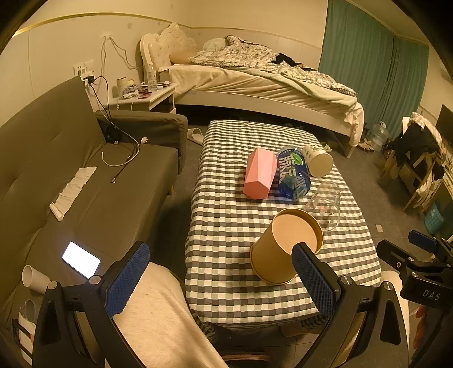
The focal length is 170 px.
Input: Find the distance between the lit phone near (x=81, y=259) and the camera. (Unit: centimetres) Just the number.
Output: 38.4
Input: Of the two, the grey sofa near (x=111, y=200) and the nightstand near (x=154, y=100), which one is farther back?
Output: nightstand
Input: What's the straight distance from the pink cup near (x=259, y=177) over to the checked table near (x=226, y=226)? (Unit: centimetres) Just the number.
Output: 10.6
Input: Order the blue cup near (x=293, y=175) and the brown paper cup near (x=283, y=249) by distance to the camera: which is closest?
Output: brown paper cup
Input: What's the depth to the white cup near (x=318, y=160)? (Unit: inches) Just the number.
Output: 14.7
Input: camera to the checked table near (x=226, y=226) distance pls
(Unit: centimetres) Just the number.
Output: 29.5
